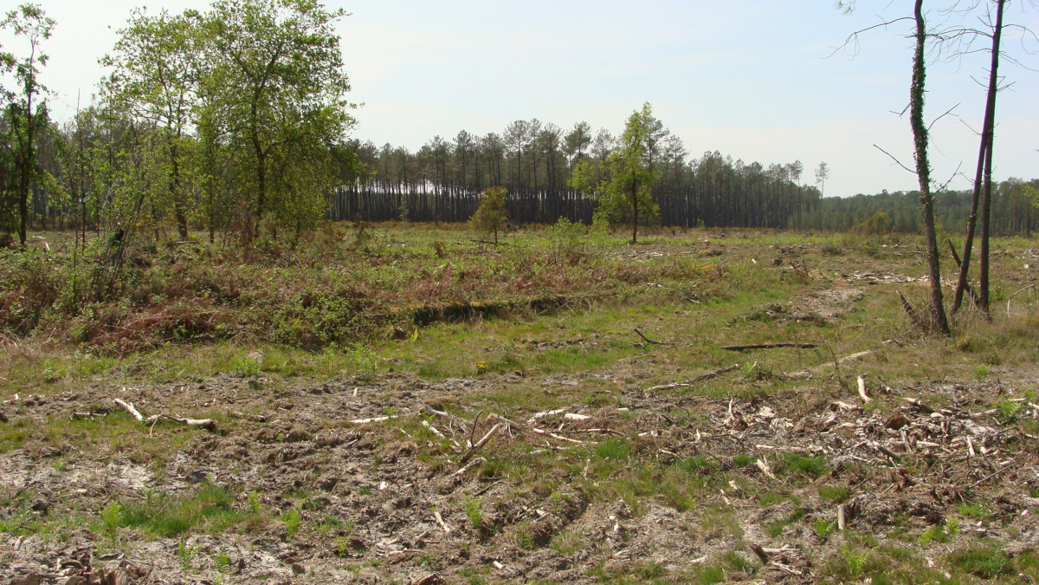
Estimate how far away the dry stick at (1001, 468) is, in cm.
505.1
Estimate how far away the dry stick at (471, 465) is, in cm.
572.1
